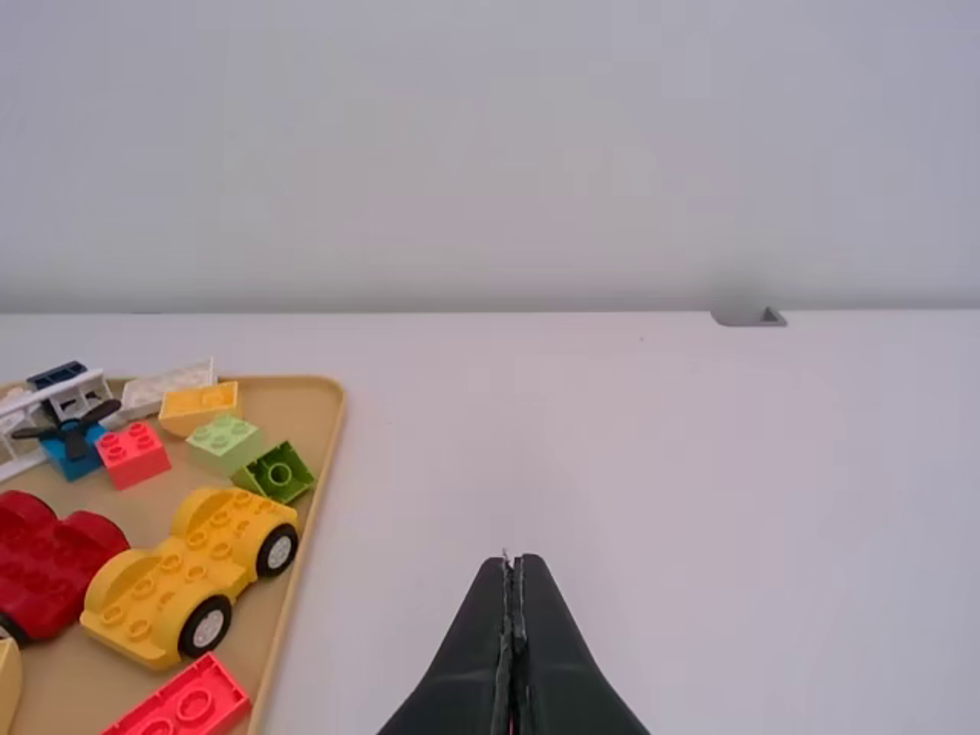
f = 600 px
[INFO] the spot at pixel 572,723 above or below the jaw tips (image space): below
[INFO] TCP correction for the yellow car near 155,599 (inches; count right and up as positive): -6.4, -5.6
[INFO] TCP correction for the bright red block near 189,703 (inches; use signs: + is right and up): -5.2, -6.3
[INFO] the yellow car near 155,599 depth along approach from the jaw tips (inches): 5.1
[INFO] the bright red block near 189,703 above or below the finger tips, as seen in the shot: below
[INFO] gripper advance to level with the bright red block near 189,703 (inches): 3.6
